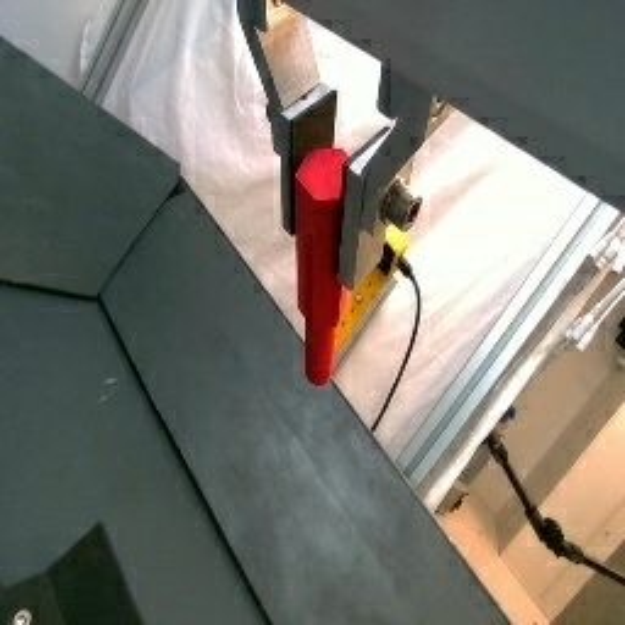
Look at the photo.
From the lens, the spot at column 347, row 374 is about 57.7cm away.
The spot at column 528, row 582 appears at a camera distance of 255.2cm.
The vector from the spot at column 535, row 238 to the spot at column 291, row 491 has a length of 40.8cm.
The distance between the lens and the spot at column 306, row 272 is 14.4cm.
